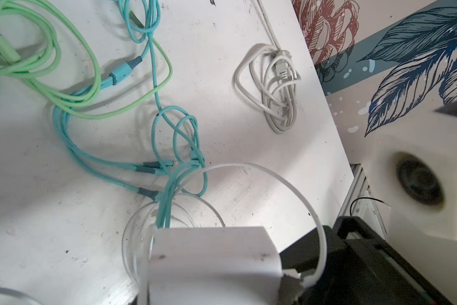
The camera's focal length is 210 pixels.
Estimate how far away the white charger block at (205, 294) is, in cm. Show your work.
Real span ≈ 4.9 cm
Endpoints: (149, 295), (278, 293)
Span in pixels = √((278 - 149)² + (295 - 293)²) = 129 px
Depth = focal length × real span / span in pixels = 210 × 4.9 / 129 = 8.0 cm
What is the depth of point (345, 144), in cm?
64.1
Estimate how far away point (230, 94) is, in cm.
32.5
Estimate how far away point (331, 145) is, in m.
0.527
